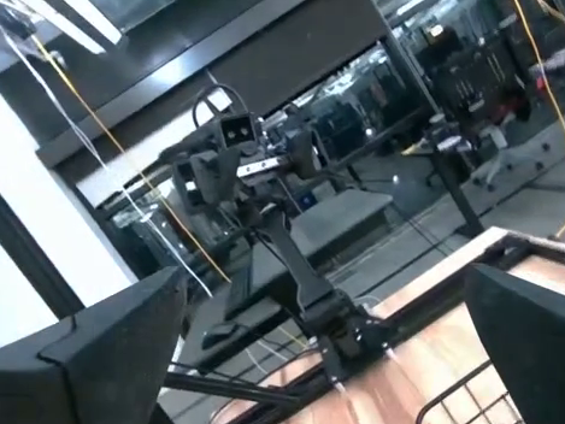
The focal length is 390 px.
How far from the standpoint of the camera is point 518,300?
8.2 cm

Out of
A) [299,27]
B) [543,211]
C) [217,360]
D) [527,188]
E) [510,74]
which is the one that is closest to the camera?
[217,360]

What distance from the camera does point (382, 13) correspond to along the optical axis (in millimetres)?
3461

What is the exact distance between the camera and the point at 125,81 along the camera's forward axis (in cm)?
333.6

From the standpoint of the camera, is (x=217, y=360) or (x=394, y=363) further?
(x=217, y=360)

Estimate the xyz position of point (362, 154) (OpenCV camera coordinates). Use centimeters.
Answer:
(76.7, -55.0, 372.1)

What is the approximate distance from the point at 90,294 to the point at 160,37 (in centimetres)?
220.2

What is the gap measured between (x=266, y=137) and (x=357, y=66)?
3.42 m

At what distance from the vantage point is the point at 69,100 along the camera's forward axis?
333.5 cm

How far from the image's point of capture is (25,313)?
8.688ft

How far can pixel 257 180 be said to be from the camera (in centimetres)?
49.2

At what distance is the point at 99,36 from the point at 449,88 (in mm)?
2556

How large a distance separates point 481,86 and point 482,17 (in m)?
1.82

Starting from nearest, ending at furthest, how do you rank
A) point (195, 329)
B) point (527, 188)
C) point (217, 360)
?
point (217, 360) → point (195, 329) → point (527, 188)

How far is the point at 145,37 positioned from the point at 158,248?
1.86m

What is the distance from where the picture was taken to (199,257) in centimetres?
371.0

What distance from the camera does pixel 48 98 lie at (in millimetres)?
3333

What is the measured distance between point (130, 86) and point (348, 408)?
336.9 cm

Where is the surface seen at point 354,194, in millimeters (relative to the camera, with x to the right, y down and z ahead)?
(258, -62, 1375)

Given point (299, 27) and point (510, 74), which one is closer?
point (510, 74)

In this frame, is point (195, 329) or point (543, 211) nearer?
point (195, 329)

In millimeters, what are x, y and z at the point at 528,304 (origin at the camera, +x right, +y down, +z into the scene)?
(52, 19, 79)

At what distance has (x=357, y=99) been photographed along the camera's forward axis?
3.64m
